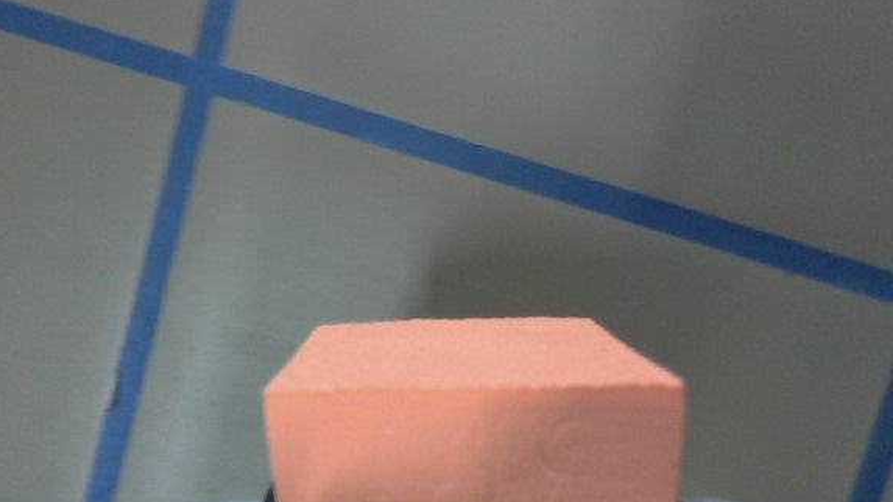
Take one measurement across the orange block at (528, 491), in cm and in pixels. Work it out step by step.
Actual span ≈ 5.6 cm
Opposite edges: (276, 491), (677, 491)
Span in pixels = 677 - 276 = 401 px
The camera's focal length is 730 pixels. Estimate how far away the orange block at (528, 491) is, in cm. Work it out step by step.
Depth = focal length * actual span / span in pixels = 730 * 5.6 / 401 = 10.2 cm
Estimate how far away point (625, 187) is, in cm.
23.3
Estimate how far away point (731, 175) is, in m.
0.23
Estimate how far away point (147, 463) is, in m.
0.25
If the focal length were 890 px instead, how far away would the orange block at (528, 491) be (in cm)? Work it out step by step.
Depth = focal length * actual span / span in pixels = 890 * 5.6 / 401 = 12.4 cm
